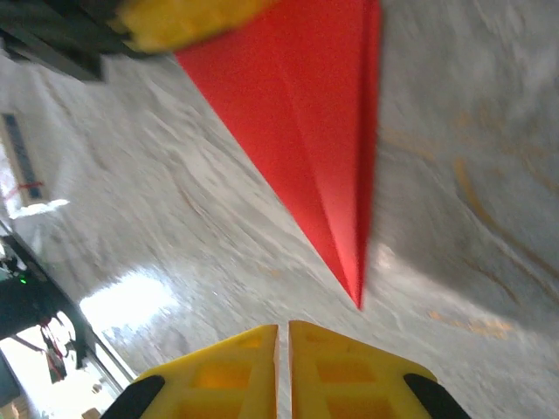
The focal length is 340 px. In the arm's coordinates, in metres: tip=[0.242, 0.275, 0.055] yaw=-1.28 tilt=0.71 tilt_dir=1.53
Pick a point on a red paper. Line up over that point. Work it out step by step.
Red paper: pixel (290, 80)
Spot straight below the gripper: (355, 284)
Offset right in the image ≈ -0.026 m
Offset up in the image ≈ 0.074 m
Image right, in the arm's axes = (cos(yaw), sin(yaw)) = (cos(-1.28), sin(-1.28)) = (0.287, -0.958)
Image up, in the arm's axes = (-sin(yaw), cos(yaw)) = (0.958, 0.287)
Move = offset right * image right + offset up * image up = -0.026 * (0.287, -0.958) + 0.074 * (0.958, 0.287) = (0.063, 0.046) m
Goal = tip + move = (0.242, 0.275) + (0.063, 0.046) = (0.305, 0.321) m
Distance to move = sqrt(0.063^2 + 0.046^2) = 0.078 m
Lined up before the move (within 0.02 m)? 0.078 >= 0.02, so no
